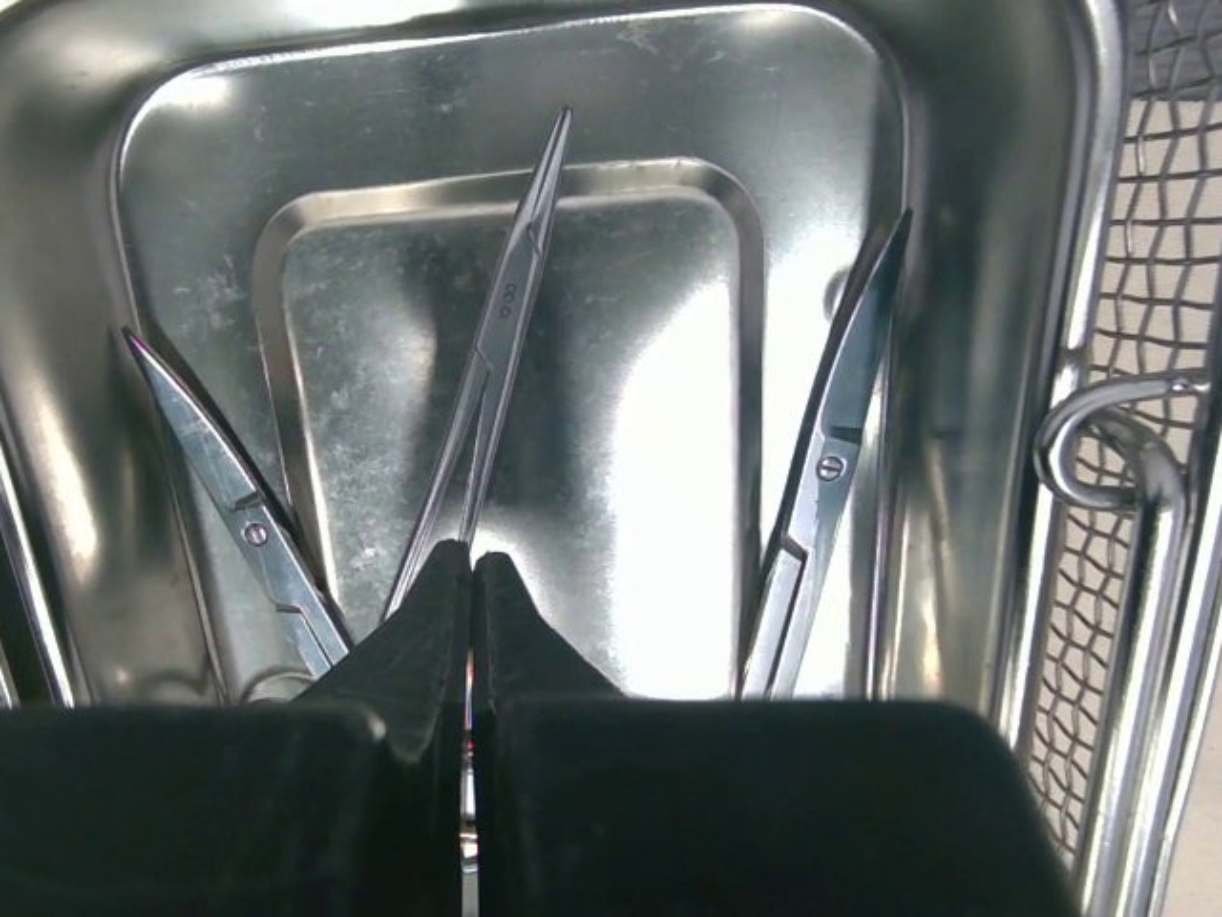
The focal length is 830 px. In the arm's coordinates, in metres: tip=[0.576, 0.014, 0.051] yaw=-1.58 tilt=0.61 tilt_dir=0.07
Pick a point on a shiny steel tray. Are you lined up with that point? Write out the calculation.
Shiny steel tray: pixel (214, 170)
Going straight down, the gripper lands at: (479, 529)
Offset right in the picture ≈ -0.049 m
Offset up in the picture ≈ 0.071 m
Picture right, in the arm's axes = (cos(yaw), sin(yaw)) = (cos(-1.58), sin(-1.58)) = (-0.009, -1.000)
Picture up, in the arm's axes = (-sin(yaw), cos(yaw)) = (1.000, -0.009)
Move = offset right * picture right + offset up * picture up = -0.049 * (-0.009, -1.000) + 0.071 * (1.000, -0.009) = (0.071, 0.048) m
Target = tip + move = (0.576, 0.014) + (0.071, 0.048) = (0.647, 0.062) m
Length of the move = sqrt(0.071^2 + 0.048^2) = 0.086 m
Lined up (within 0.02 m)? 0.086 >= 0.02, so no
